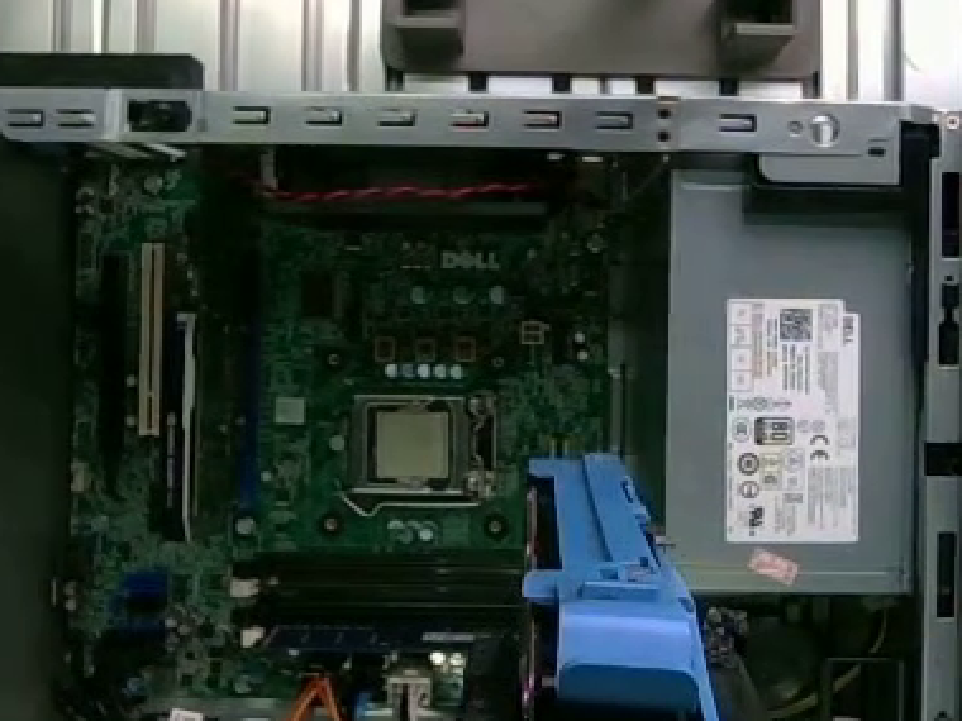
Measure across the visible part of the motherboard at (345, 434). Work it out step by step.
True size ≈ 24.1 cm
Endpoints: (74, 426), (606, 442)
Size in the image = √((606 - 74)² + (442 - 426)²) = 532 px
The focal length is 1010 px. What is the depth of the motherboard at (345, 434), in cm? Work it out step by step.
Distance from the camera = focal length × true size / size in the image = 1010 × 24.1 / 532 = 45.8 cm
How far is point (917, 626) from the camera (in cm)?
31.0
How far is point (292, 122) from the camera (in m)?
0.302
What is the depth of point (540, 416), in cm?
45.6
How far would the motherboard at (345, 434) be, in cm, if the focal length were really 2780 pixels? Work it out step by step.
Distance from the camera = focal length × true size / size in the image = 2780 × 24.1 / 532 = 125.9 cm
